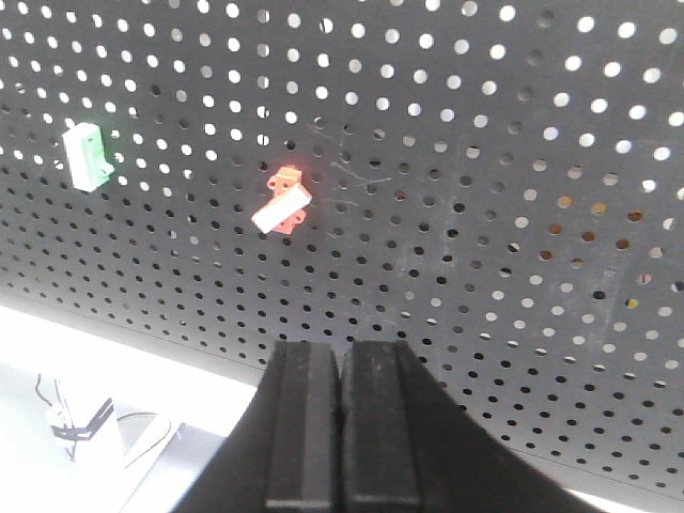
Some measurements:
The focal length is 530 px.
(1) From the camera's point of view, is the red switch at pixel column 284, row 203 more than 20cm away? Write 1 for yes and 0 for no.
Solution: 1
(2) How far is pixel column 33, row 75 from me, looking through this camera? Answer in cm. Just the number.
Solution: 32.0
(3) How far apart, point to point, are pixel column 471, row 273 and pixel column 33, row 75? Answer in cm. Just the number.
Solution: 28.3
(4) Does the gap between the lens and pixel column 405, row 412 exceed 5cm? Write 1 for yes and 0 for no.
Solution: 1
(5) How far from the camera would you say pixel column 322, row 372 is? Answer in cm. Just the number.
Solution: 9.7
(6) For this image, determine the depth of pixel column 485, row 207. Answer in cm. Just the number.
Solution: 27.3
